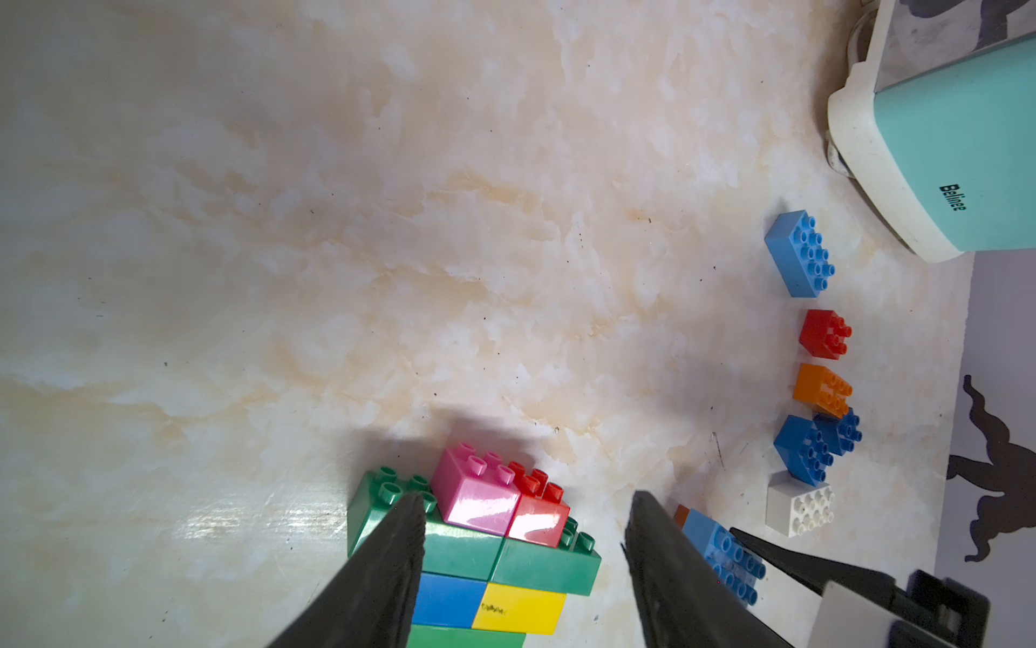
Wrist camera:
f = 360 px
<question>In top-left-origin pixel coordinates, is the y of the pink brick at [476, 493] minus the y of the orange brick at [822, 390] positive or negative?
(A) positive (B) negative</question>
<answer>A</answer>
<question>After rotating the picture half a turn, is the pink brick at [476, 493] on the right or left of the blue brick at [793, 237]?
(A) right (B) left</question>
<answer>A</answer>
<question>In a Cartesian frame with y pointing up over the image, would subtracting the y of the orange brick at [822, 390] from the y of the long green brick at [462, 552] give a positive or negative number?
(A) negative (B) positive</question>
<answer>A</answer>
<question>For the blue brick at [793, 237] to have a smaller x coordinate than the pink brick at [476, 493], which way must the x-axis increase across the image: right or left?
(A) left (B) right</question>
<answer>A</answer>
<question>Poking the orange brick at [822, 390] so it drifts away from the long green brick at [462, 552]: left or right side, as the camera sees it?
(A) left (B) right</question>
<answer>A</answer>
